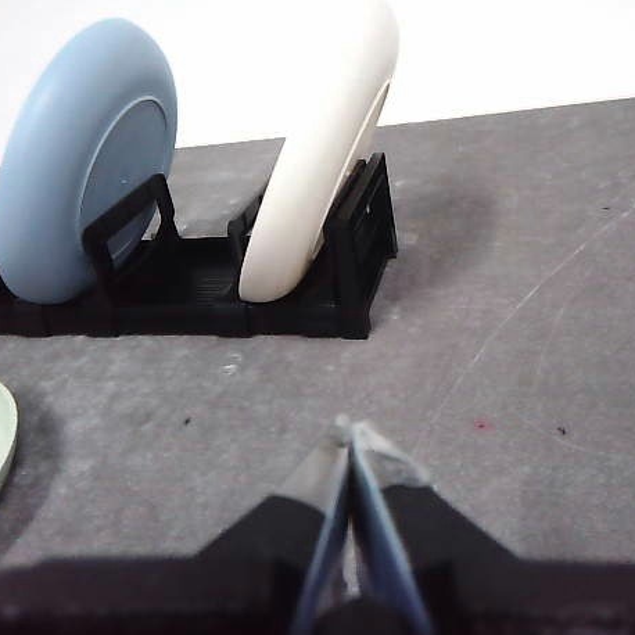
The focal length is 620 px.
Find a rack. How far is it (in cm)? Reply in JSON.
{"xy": [176, 284], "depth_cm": 47.7}
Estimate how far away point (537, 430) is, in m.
0.298
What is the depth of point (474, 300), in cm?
40.3
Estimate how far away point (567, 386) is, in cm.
32.1
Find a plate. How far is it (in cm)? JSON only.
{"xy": [96, 125], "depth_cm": 35.1}
